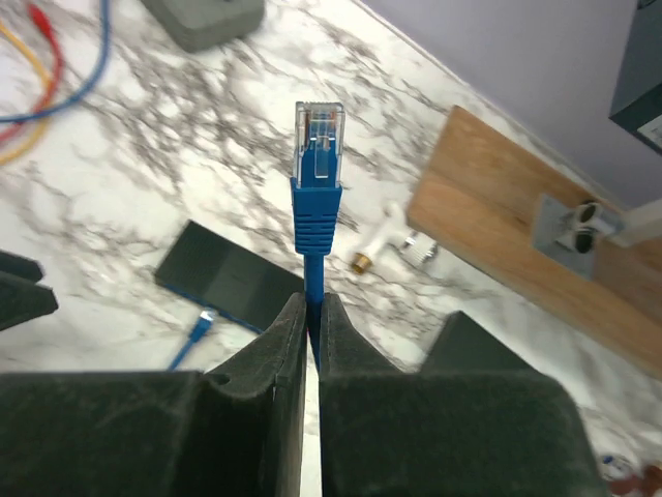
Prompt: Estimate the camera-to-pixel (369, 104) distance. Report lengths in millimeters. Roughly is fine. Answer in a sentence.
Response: The camera is separated from pixel (369, 104) by 555 mm.

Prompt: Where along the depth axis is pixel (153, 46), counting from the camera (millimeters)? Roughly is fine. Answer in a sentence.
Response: The depth of pixel (153, 46) is 481 mm.

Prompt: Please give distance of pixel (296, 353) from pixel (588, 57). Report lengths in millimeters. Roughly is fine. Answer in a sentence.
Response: The straight-line distance between pixel (296, 353) and pixel (588, 57) is 618 mm.

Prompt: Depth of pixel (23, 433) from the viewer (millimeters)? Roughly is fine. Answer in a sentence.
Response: Measured from the camera, pixel (23, 433) is 31 mm away.

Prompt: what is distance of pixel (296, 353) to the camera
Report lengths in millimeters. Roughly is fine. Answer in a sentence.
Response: From the lens, pixel (296, 353) is about 92 mm away.

